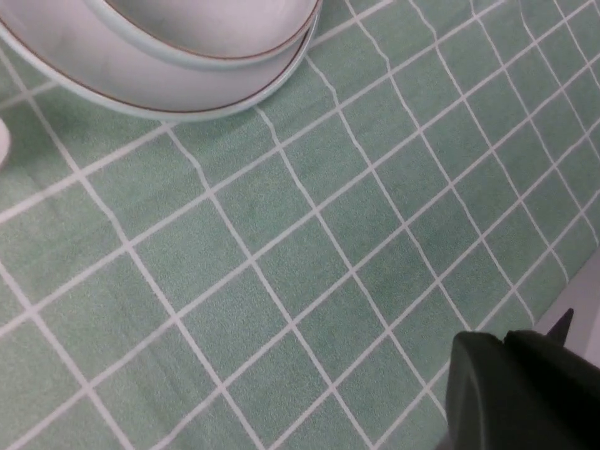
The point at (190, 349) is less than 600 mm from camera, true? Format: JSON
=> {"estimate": true}
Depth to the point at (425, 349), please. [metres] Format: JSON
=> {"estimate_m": 0.328}
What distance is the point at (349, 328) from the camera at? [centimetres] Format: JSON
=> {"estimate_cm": 30.5}
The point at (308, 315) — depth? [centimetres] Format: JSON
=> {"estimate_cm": 29.4}
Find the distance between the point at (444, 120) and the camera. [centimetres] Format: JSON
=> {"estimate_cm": 36.9}
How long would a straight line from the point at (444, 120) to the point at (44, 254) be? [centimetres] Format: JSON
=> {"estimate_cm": 25.4}
